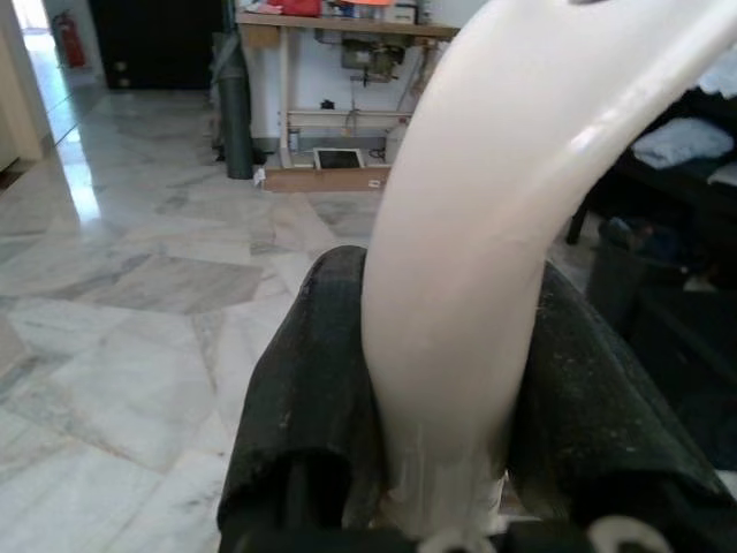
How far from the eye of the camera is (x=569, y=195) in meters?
0.084

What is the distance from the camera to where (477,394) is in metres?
0.061

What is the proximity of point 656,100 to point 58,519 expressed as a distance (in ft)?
3.551

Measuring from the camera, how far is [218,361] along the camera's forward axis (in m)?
1.204

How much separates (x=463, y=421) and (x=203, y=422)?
1.088 meters

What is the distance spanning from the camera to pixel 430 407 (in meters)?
0.062

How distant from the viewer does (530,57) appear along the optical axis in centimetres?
8.2

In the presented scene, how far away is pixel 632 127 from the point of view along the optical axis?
0.278 ft

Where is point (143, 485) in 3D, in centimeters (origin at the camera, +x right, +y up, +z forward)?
(-43.2, -41.7, 90.5)

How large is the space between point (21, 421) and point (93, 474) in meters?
0.240

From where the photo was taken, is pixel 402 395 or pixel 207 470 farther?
pixel 207 470

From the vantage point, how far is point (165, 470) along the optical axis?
933mm

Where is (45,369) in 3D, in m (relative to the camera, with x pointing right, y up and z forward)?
(-0.779, -0.242, 1.138)

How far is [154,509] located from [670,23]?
102.8cm

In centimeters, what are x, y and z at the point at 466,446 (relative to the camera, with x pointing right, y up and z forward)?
(1.4, -2.4, 6.5)

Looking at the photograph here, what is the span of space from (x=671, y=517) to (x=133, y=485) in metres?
1.043

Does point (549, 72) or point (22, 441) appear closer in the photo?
point (549, 72)

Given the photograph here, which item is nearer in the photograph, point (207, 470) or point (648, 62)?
point (648, 62)

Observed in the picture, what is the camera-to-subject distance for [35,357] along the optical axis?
3.840 ft

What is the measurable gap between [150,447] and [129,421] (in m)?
0.095

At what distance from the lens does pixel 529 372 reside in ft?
0.201
